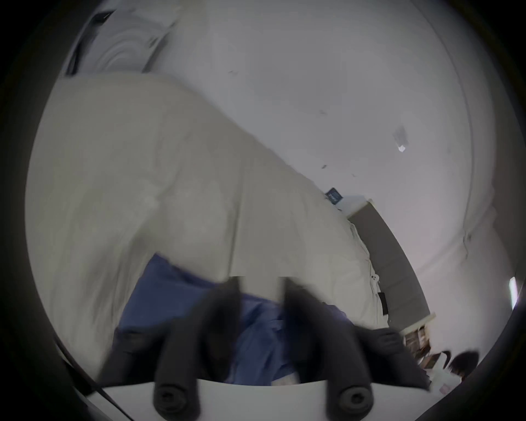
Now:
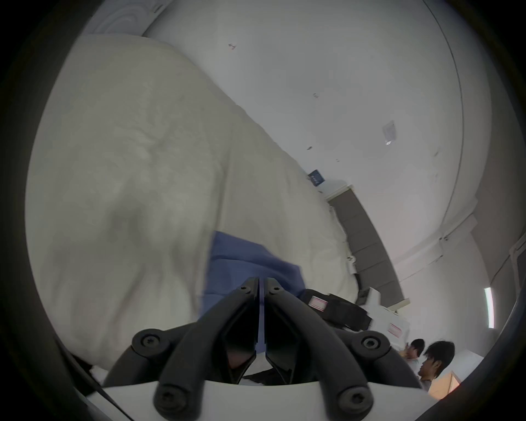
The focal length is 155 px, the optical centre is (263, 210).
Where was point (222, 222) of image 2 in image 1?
[233, 266]
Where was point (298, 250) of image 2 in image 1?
[317, 280]
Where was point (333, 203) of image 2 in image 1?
[353, 220]
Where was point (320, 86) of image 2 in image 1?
[327, 102]
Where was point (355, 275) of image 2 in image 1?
[379, 294]
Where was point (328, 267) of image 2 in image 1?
[351, 292]
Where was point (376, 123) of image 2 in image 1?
[387, 132]
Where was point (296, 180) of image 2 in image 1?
[313, 203]
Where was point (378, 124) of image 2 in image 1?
[388, 132]
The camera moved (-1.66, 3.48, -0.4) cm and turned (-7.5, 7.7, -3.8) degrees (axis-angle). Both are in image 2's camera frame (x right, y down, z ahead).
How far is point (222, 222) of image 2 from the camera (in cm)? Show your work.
In image 1: (233, 266)
Lens distortion: small
Corrected for the turn = (233, 266) rotated by (7.5, -7.7, 3.8) degrees = (209, 243)
Disparity in y = 243 - 222 = 21 px
Pixels from centre = 243 - 210 = 33 px
Depth = (focal length · move down - pixels from centre · move ahead) / disparity = (155 · 3.48 - 33 · (-0.4)) / 21 = (539.4 - (-13.2)) / 21 = 552.6 / 21 = 26.3 cm
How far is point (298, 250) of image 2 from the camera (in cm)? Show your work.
In image 1: (317, 280)
Lens distortion: too large to triangulate
Depth ≈ 44.2 cm
